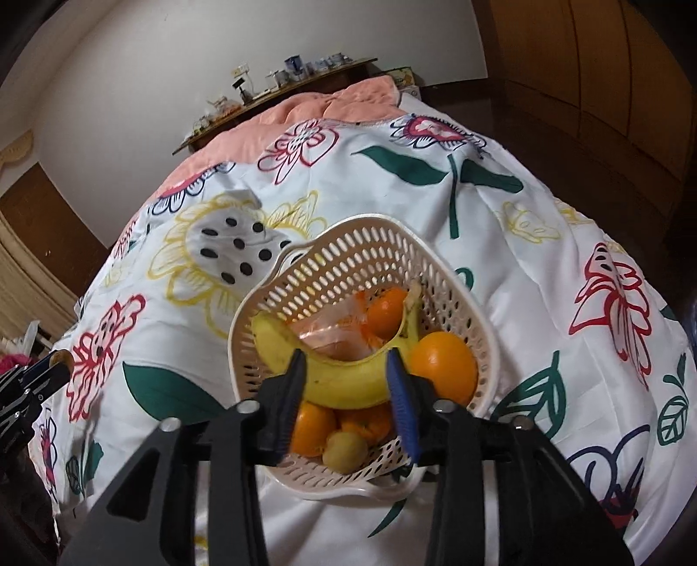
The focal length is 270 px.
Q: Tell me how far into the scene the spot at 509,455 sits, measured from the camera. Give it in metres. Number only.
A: 0.056
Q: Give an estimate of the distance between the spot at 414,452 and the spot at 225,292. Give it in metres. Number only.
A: 0.222
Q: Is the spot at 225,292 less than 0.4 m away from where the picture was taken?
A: yes
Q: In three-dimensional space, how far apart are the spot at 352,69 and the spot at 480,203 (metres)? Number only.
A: 2.477
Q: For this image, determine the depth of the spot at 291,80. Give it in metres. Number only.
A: 1.829
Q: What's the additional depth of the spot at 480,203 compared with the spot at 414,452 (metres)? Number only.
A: 0.190
